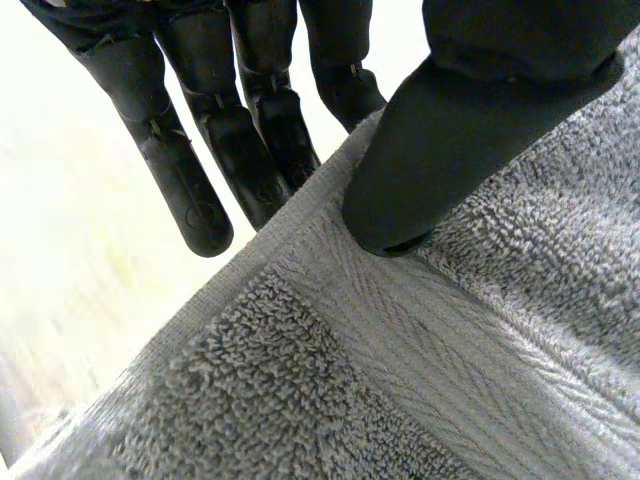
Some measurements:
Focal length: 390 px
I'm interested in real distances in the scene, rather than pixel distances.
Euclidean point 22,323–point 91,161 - 25.4 cm
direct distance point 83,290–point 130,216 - 12.4 cm
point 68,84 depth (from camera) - 63.7 cm
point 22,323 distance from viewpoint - 53.5 cm
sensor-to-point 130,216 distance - 58.9 cm
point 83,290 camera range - 55.3 cm
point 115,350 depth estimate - 53.5 cm
